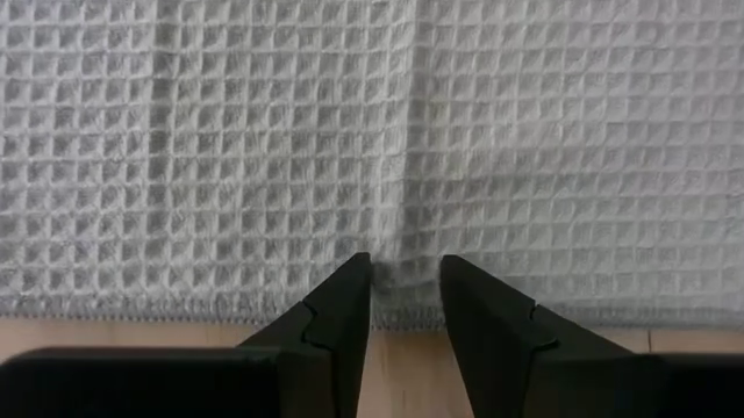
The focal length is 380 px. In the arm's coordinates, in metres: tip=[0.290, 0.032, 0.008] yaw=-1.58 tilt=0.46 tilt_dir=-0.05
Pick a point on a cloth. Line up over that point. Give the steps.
Cloth: at (247, 139)
Spot straight below the gripper: (409, 277)
Error right in the image ≈ -0.046 m
Error up in the image ≈ 0.041 m
Image right, in the arm's axes = (cos(yaw), sin(yaw)) = (cos(-1.58), sin(-1.58)) = (-0.009, -1.000)
Image up, in the arm's axes = (-sin(yaw), cos(yaw)) = (1.000, -0.009)
Move = error right · image right + error up · image up = -0.046 · (-0.009, -1.000) + 0.041 · (1.000, -0.009) = (0.041, 0.046) m
Target = tip + move = (0.290, 0.032) + (0.041, 0.046) = (0.331, 0.078) m
Distance to move = √(0.041² + 0.046²) = 0.062 m
Lined up already (within 0.02 m)? 0.062 ≥ 0.02, so no
